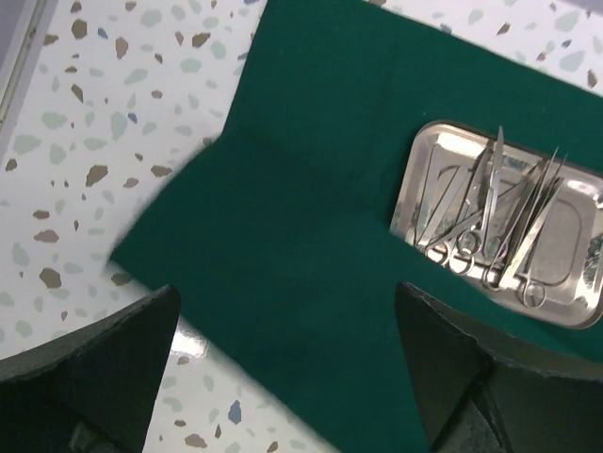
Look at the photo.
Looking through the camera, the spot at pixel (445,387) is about 10 cm away.
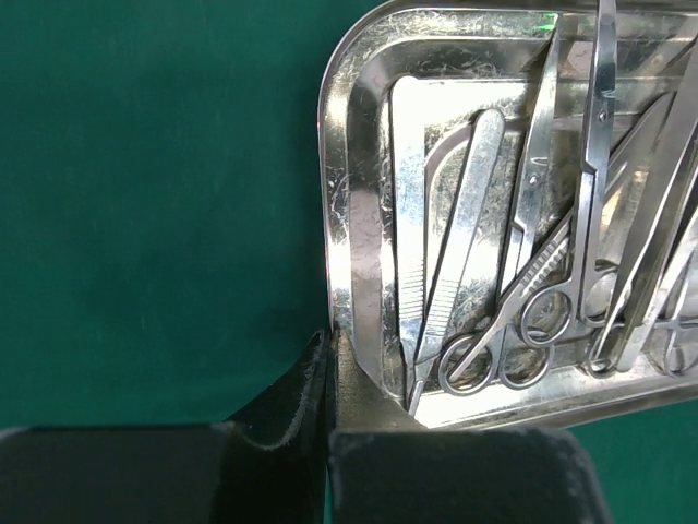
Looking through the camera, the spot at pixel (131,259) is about 14 cm away.
